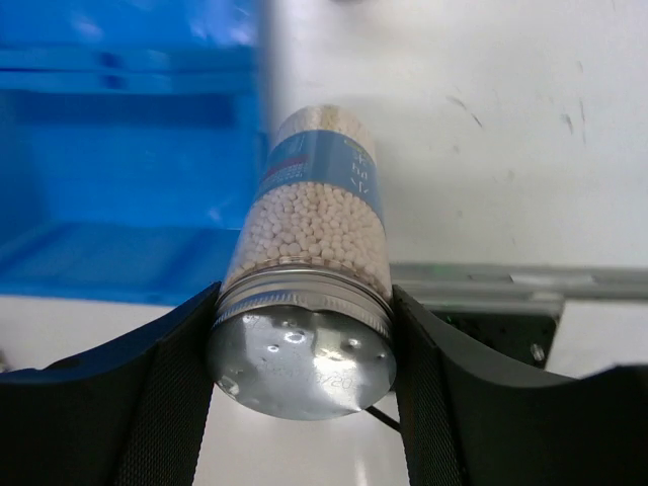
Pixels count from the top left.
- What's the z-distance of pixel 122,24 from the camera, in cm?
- Looks like 29 cm.
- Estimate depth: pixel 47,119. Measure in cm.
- I'd estimate 33 cm.
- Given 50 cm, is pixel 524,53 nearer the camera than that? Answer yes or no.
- yes
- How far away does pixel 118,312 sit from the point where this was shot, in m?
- About 0.42 m from the camera.
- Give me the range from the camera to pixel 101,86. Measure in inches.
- It's 8 in away.
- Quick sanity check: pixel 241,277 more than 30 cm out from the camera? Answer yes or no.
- no
